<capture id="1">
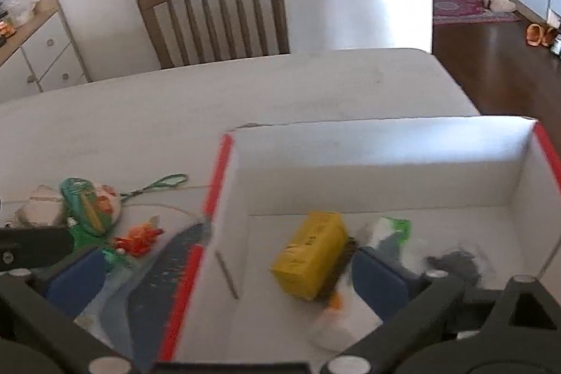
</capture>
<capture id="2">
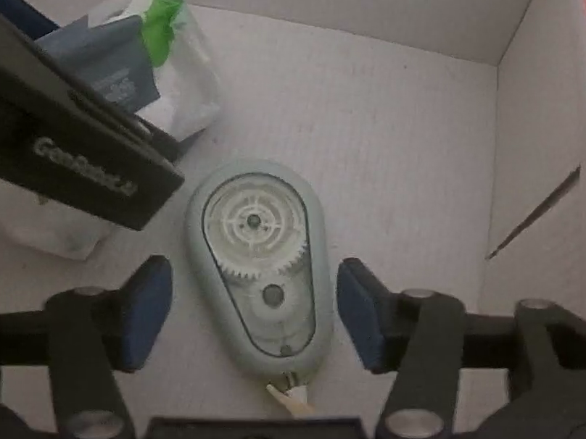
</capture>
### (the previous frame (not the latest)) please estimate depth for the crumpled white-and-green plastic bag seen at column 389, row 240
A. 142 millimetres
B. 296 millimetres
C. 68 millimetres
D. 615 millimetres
B

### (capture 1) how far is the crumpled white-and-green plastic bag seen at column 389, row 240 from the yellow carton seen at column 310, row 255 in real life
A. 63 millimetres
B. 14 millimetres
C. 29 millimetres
A

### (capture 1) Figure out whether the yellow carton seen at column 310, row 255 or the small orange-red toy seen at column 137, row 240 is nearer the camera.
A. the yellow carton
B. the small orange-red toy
A

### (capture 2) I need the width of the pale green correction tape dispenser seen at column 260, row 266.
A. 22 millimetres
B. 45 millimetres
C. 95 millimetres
B

